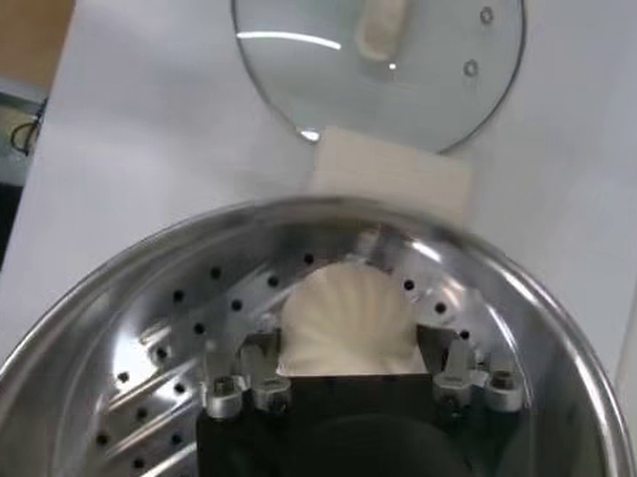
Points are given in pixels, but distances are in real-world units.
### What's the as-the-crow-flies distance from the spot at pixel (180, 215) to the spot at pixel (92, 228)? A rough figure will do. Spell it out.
seventy-eight millimetres

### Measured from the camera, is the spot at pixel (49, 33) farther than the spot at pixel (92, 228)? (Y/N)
Y

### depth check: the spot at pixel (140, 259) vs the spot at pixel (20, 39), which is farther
the spot at pixel (20, 39)

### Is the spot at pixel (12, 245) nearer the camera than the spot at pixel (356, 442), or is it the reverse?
the spot at pixel (356, 442)

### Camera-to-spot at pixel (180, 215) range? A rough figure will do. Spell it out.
three hundred ninety-seven millimetres

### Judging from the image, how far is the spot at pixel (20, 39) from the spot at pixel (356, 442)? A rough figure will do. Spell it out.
one thousand three hundred forty-two millimetres

